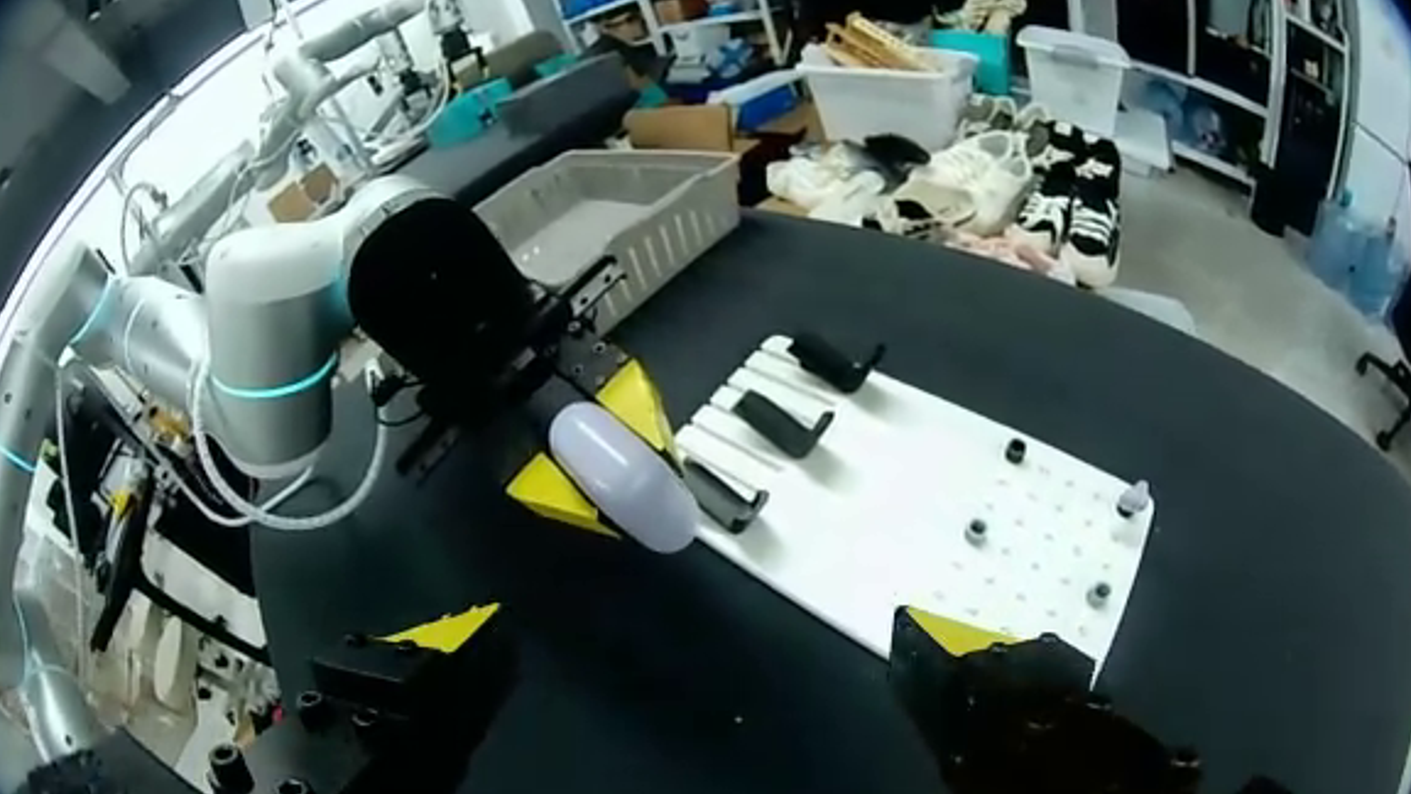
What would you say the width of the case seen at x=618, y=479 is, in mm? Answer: 23 millimetres
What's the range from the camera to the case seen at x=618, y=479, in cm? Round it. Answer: 14 centimetres
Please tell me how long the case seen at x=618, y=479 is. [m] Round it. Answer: 0.06 metres
